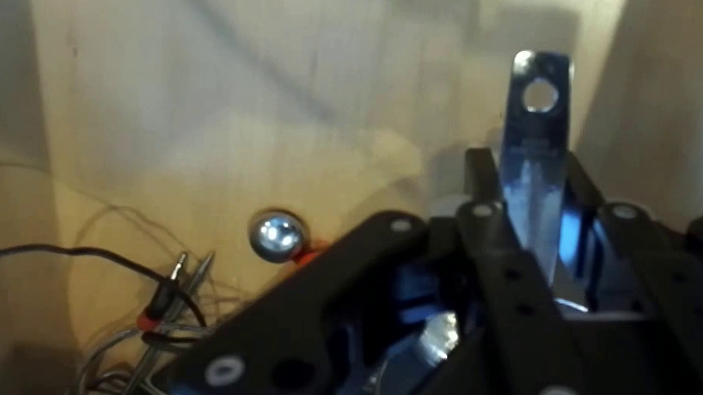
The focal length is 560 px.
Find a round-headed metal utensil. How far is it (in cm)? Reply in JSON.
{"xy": [278, 235], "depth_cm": 21.7}
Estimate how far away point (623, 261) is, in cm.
10.6
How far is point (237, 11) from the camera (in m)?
0.182
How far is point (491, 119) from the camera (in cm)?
19.7
